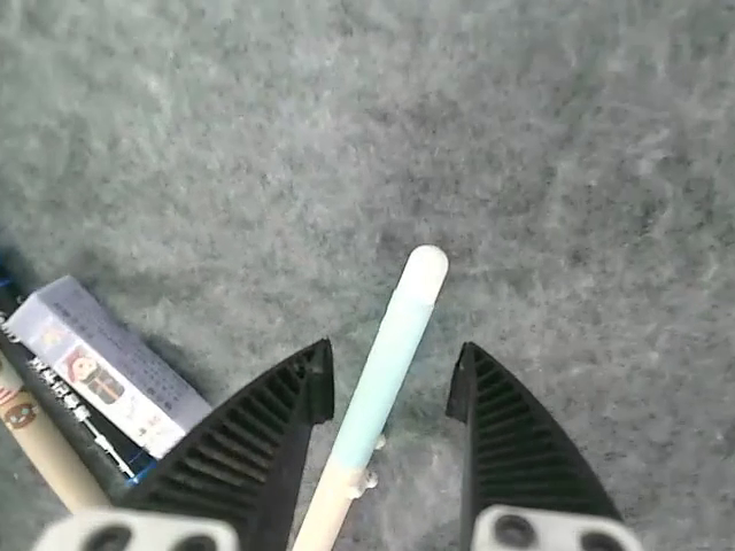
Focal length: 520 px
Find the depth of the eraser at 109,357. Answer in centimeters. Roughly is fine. approximately 15 cm
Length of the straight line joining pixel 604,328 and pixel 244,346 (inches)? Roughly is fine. approximately 4 in
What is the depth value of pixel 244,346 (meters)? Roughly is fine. approximately 0.16 m
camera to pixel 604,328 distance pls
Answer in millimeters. approximately 151 mm
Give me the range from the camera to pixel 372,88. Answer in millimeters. approximately 138 mm
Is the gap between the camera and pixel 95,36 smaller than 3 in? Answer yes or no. no
